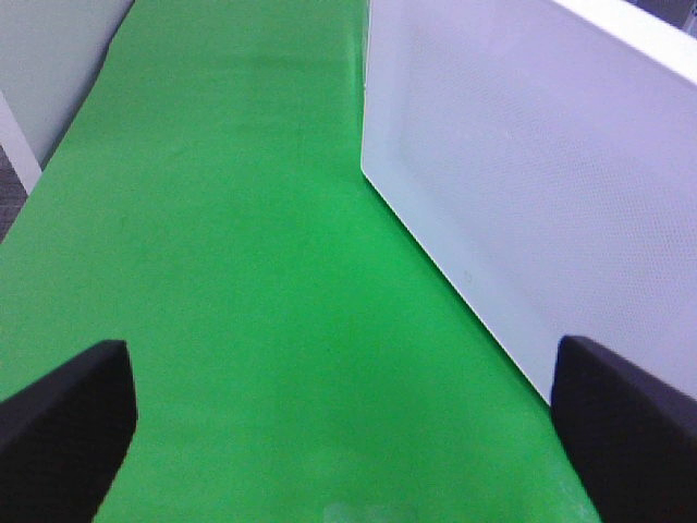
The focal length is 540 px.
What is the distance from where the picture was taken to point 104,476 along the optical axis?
106 mm

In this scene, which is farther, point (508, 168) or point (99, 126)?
point (99, 126)

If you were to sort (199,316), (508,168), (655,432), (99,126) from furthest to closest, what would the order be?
(99,126), (199,316), (508,168), (655,432)

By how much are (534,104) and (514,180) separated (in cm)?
5.0

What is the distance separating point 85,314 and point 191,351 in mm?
95

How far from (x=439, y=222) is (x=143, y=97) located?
0.40m

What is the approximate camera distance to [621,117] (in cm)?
24.2

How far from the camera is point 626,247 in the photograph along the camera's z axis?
0.26m

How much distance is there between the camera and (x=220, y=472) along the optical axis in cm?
34.5

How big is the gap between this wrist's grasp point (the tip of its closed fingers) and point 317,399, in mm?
269

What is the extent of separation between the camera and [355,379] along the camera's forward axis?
386mm

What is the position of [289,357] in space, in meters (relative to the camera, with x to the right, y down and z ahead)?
(-0.042, 0.089, 0.398)

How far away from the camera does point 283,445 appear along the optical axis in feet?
1.17

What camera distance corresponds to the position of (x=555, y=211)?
0.30 metres

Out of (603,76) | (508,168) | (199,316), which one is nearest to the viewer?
(603,76)

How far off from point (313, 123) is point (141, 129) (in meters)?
0.19

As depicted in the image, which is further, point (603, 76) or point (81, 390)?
point (603, 76)

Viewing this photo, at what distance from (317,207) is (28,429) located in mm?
423

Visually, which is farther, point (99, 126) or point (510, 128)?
point (99, 126)

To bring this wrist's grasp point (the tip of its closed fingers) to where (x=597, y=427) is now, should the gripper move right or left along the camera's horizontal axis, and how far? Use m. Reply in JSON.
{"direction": "right", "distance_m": 0.048}

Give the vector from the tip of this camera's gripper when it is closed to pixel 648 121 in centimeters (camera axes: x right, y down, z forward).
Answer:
(12.8, -8.1, 11.0)

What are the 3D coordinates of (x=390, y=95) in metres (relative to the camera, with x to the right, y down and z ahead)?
(0.034, -0.111, 0.420)

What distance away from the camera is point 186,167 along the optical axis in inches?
21.36

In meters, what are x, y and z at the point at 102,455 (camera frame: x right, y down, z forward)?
(-0.048, 0.043, 0.106)

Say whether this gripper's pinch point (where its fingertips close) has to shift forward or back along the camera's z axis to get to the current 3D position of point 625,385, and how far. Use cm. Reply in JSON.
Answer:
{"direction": "back", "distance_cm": 2.5}

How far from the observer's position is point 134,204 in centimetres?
50.8

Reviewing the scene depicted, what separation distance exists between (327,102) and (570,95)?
0.38 metres
